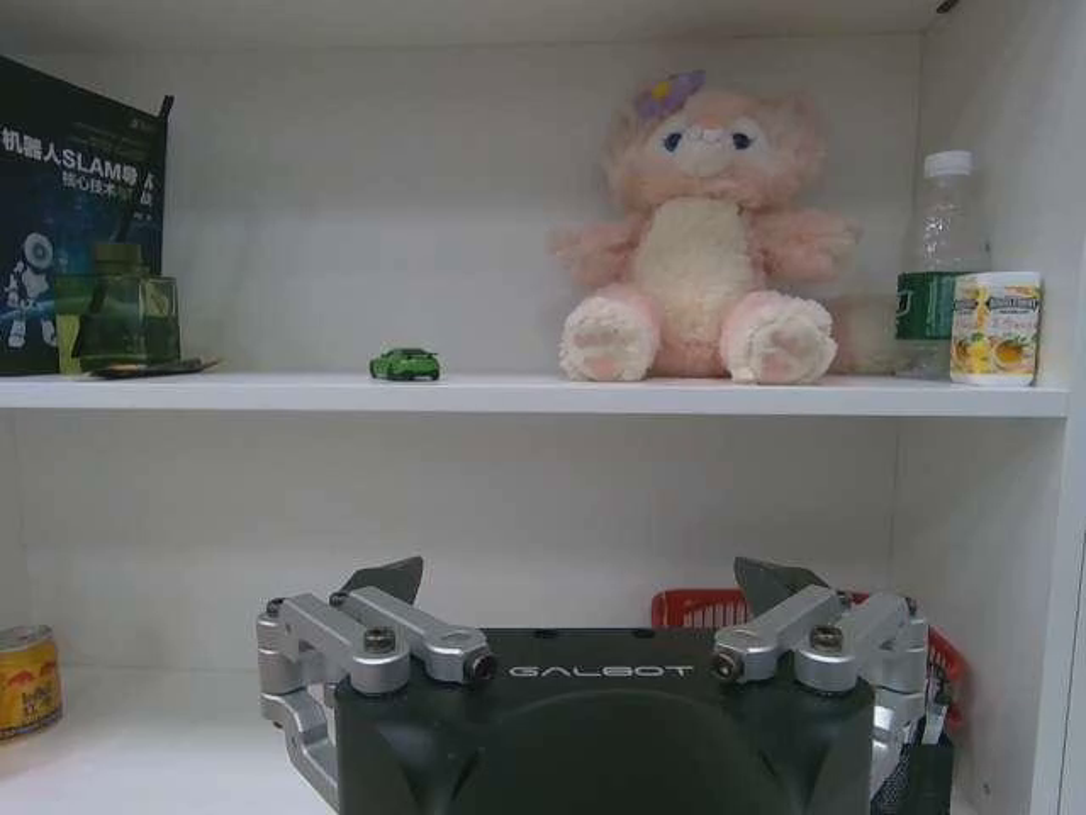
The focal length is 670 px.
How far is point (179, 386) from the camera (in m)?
0.47
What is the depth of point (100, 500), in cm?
74.5
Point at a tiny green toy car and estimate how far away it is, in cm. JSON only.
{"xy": [401, 364], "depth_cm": 49.7}
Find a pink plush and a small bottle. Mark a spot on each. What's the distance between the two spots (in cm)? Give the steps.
Pink plush: pixel (706, 168), depth: about 54.8 cm
Small bottle: pixel (947, 241), depth: about 51.8 cm
Gap across the image: about 19.4 cm
Depth gap = 54.8 - 51.8 = 3.0 cm
Distance = sqrt(gap across the image^2 + depth gap^2) = sqrt(19.4^2 + 3.0^2) = 19.6 cm
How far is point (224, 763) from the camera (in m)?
0.59
